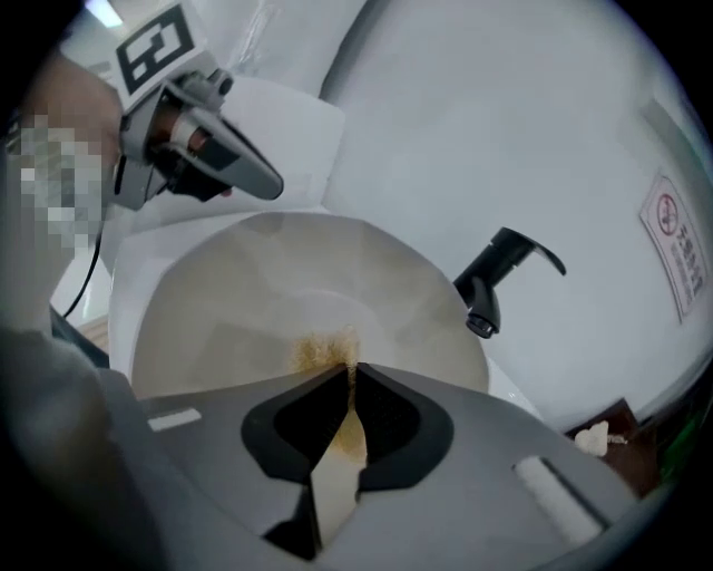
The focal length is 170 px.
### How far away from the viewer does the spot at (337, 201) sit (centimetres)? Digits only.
39.0

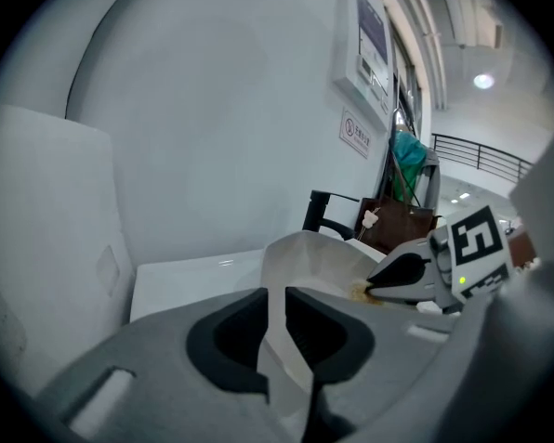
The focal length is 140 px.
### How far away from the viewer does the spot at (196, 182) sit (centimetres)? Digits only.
23.7

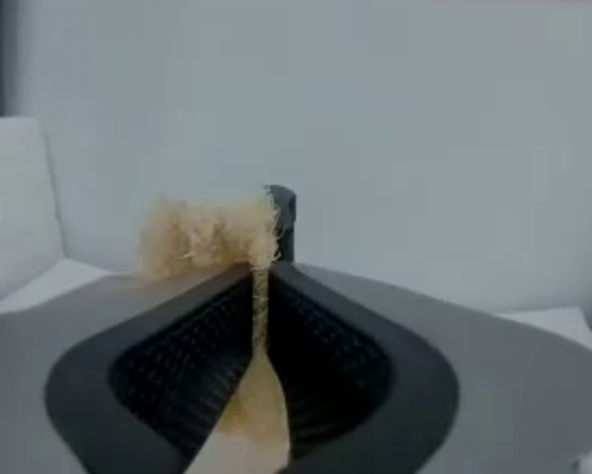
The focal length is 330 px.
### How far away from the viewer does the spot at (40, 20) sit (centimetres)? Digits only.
33.8

